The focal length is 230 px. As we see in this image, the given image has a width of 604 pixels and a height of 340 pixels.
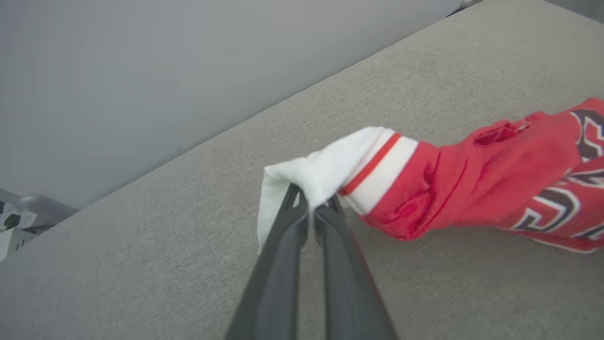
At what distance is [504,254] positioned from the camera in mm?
179

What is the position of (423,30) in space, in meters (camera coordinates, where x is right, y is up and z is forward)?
(0.208, 0.222, 0.381)

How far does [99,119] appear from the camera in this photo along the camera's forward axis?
36.8cm

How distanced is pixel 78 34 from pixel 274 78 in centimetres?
30.5

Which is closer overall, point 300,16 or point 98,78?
point 98,78

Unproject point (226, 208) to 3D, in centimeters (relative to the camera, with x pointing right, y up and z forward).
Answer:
(-7.4, -4.6, 23.0)

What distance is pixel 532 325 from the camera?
15.3cm

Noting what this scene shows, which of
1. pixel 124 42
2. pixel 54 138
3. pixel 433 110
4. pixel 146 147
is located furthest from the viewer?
pixel 146 147

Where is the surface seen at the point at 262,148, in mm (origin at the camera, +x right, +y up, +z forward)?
(-45, 16, 272)

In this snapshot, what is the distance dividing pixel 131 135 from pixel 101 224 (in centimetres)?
22.9

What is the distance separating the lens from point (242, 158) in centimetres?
26.6

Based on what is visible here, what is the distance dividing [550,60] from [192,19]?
0.51m

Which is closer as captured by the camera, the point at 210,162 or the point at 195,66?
the point at 210,162

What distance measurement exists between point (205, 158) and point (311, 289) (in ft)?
0.62

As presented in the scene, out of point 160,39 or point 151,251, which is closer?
point 151,251

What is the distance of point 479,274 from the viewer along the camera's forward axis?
0.17 meters

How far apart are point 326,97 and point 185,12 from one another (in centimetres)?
23.7

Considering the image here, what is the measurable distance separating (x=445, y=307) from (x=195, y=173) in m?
0.27

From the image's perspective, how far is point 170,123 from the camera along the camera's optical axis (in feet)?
1.44

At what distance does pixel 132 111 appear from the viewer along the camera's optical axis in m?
0.39

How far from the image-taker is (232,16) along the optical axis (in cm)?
35.6

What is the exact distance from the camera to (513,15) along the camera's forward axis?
1.230 ft

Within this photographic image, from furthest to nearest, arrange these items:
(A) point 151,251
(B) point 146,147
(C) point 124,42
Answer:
(B) point 146,147, (C) point 124,42, (A) point 151,251
